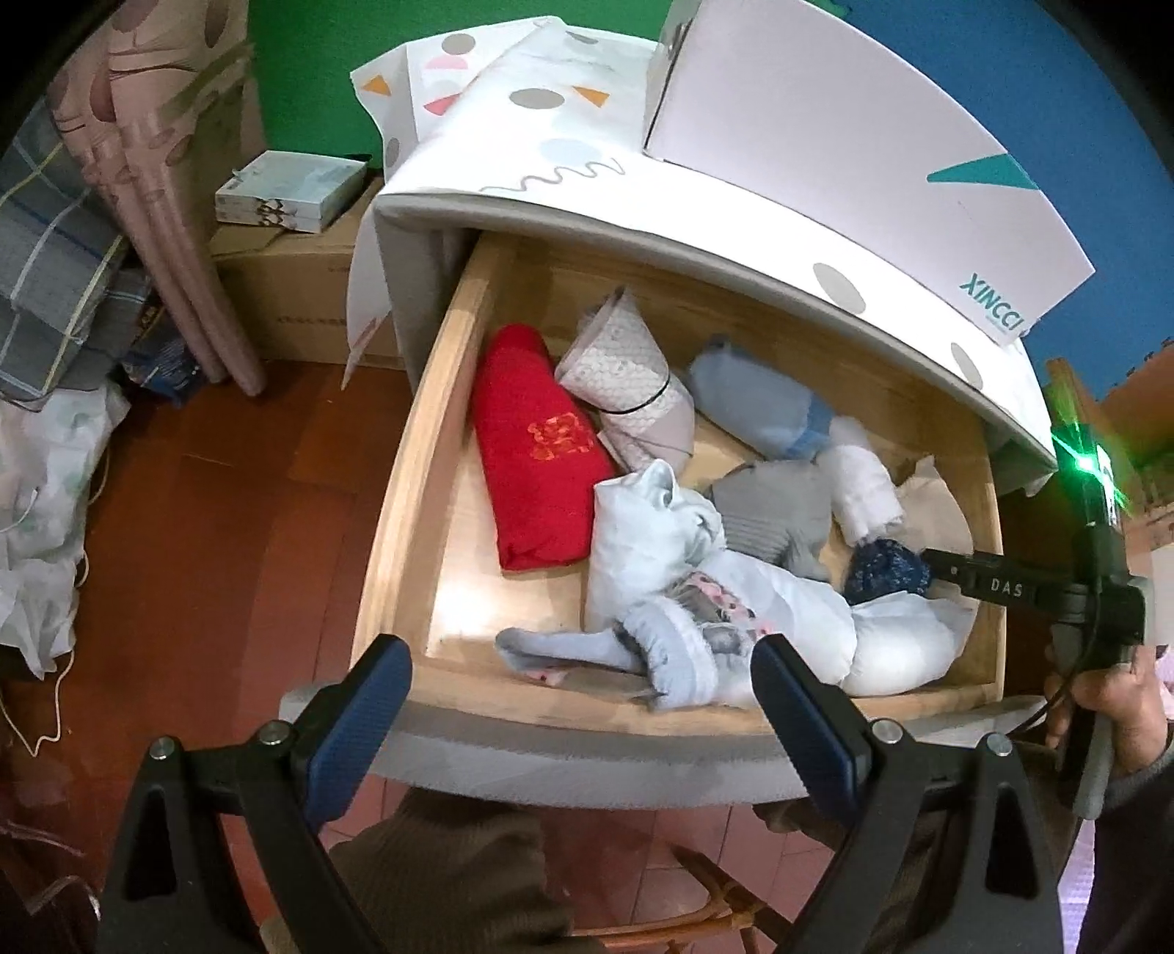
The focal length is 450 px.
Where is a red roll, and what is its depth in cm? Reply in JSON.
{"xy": [539, 455], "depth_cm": 22.4}
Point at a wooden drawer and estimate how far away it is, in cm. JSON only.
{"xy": [411, 455], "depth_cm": 18.1}
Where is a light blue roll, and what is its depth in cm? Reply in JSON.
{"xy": [763, 411], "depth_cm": 27.6}
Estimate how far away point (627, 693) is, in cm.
17.2
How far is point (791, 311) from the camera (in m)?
0.178
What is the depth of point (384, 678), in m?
0.086
